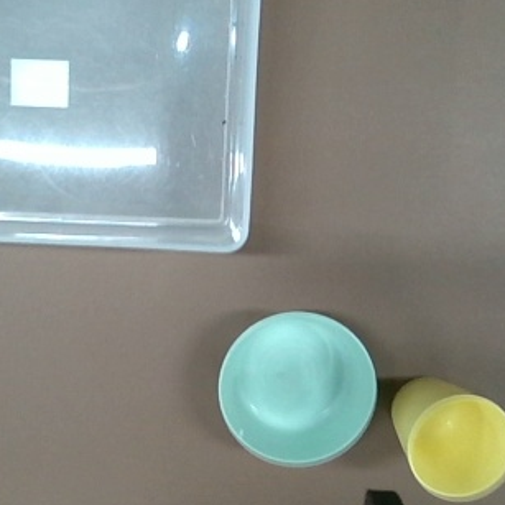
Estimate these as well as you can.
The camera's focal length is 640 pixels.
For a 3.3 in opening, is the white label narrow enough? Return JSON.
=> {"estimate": true}
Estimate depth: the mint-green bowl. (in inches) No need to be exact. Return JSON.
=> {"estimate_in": 21}
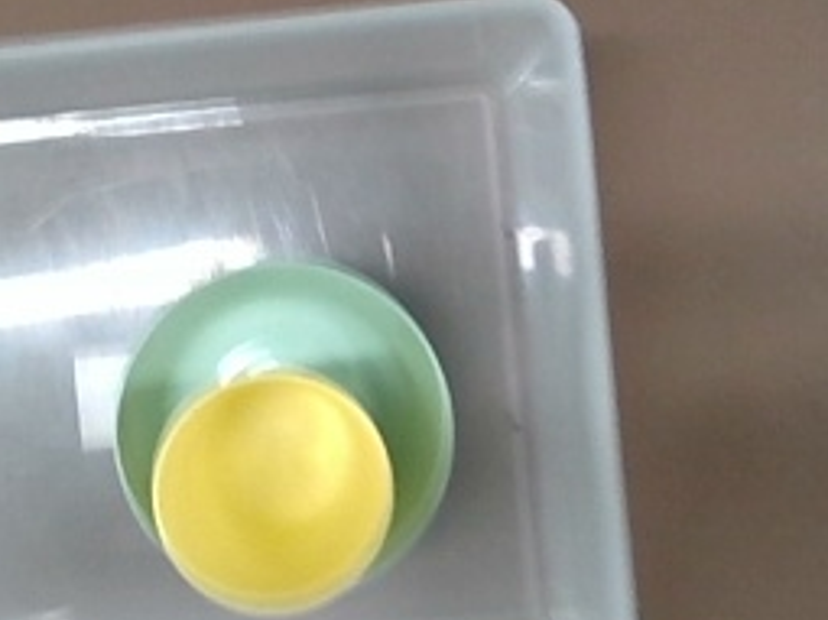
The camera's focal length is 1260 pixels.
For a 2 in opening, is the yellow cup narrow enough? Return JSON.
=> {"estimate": false}
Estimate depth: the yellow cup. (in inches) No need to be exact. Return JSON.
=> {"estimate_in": 16}
